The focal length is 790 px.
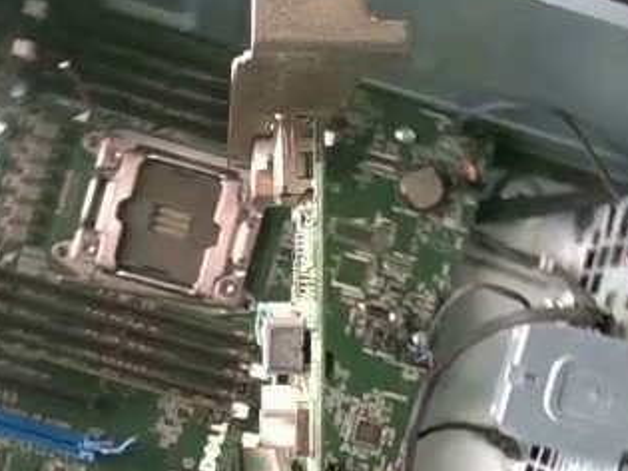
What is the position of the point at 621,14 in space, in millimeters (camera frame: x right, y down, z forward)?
(94, -67, 261)

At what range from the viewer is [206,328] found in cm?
37.6

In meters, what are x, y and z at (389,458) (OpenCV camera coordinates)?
(0.037, 0.110, 0.383)

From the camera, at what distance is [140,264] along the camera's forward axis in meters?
0.377

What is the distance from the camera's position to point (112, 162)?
379 millimetres

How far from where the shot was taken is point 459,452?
1.302ft

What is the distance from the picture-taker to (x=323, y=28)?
117mm

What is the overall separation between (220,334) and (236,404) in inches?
1.37

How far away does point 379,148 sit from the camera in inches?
15.75

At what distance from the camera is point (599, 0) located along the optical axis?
26.1cm

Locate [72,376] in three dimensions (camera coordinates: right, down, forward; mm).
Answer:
(-117, 67, 366)

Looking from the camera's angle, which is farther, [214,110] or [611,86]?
[214,110]

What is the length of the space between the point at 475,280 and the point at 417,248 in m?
0.037

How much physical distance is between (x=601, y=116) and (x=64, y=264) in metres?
0.252

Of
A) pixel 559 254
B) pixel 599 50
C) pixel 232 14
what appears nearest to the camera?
pixel 599 50

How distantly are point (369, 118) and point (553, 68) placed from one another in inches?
4.11

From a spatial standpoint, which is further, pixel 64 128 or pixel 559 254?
pixel 559 254

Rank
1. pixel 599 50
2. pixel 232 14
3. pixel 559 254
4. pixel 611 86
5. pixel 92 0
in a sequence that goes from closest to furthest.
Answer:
pixel 599 50 < pixel 611 86 < pixel 232 14 < pixel 92 0 < pixel 559 254

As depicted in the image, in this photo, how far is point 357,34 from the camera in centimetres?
11.7

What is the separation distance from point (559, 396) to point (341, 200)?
142 mm

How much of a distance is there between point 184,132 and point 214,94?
0.023 metres

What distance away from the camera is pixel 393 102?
404 millimetres

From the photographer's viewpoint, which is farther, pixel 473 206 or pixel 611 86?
pixel 473 206
